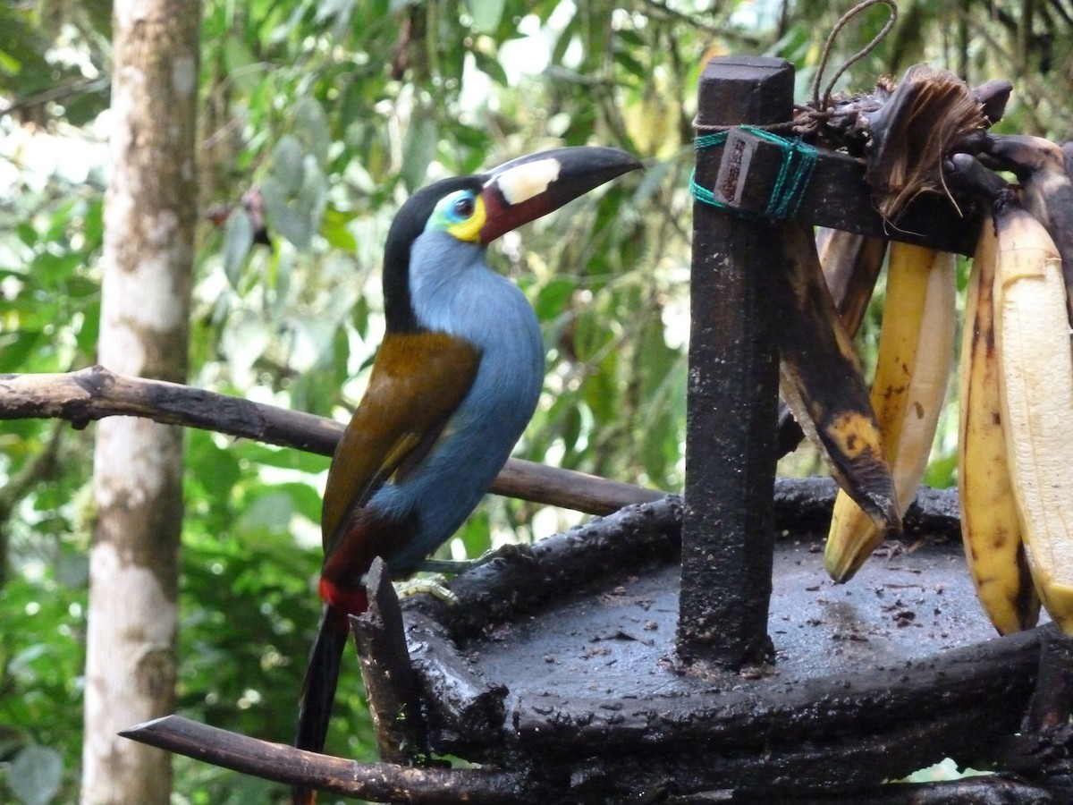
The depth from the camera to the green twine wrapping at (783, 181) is 39 inches.
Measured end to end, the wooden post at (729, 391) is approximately 13 inches.
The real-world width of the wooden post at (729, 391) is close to 2 inches.
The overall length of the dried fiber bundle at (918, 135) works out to 3 inches.
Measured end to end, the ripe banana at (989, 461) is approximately 10 inches.
